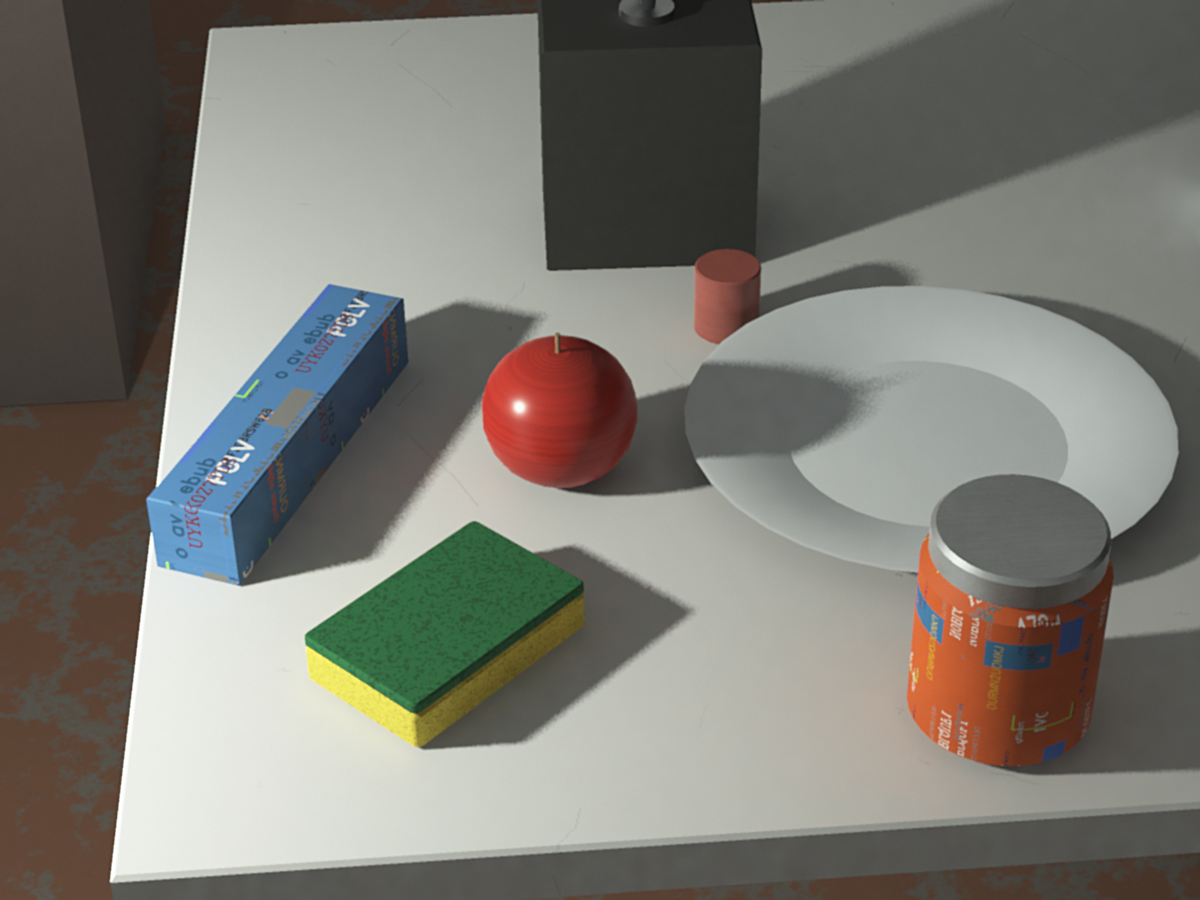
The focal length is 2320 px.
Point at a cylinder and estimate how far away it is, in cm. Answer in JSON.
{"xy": [725, 293], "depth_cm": 119.3}
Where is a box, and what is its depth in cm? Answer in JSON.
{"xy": [278, 435], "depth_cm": 108.4}
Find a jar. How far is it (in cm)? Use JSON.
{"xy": [1010, 619], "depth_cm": 90.9}
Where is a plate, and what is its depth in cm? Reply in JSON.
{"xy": [919, 415], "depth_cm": 115.4}
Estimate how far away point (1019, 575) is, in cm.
90.2
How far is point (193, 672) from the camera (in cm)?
101.3
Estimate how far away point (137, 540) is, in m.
2.291
